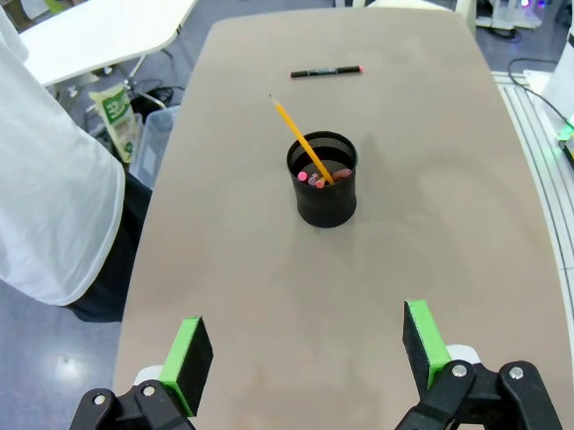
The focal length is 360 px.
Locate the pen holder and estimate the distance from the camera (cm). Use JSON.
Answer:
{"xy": [327, 190], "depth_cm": 40.0}

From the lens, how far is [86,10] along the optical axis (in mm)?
1096

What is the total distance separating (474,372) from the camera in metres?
0.087

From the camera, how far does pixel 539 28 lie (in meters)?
2.152

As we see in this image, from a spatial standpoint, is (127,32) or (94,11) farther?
(94,11)

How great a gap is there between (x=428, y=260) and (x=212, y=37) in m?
0.681

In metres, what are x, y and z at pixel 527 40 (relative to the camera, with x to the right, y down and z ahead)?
(1.820, -1.347, 2.077)

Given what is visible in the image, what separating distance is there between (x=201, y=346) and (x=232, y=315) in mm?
316

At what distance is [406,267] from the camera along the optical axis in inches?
17.12

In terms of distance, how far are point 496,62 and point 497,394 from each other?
2538 mm

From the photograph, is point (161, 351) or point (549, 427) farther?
point (161, 351)

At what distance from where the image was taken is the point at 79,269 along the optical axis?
0.606m

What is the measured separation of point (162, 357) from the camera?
425 millimetres

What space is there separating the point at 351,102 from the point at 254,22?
1.219 feet

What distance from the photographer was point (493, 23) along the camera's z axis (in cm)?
208.8

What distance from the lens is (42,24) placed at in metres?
1.186

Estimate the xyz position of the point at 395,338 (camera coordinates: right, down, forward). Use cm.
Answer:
(12.7, 14.5, 39.4)

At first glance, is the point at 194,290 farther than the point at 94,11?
No

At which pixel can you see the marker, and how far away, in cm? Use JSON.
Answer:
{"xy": [327, 71], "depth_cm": 62.9}
